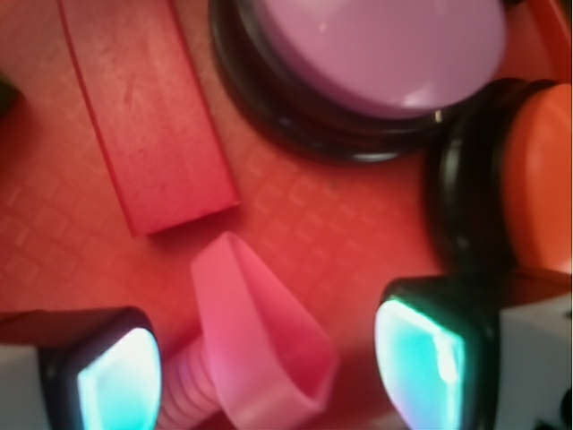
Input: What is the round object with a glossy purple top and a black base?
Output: A push button
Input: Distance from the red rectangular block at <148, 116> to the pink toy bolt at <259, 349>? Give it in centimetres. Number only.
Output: 6.1
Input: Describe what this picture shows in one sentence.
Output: A close-up view of a textured red surface with a red block, a pink plastic piece with a ridged shaft, and purple and orange round-topped objects with black bases, with two glowing gripper fingers at the bottom.
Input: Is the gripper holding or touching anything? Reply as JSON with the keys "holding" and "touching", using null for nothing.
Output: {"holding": null, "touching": null}
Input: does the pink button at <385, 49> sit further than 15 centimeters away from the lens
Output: No
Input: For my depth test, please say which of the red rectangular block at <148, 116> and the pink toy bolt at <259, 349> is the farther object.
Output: red rectangular block
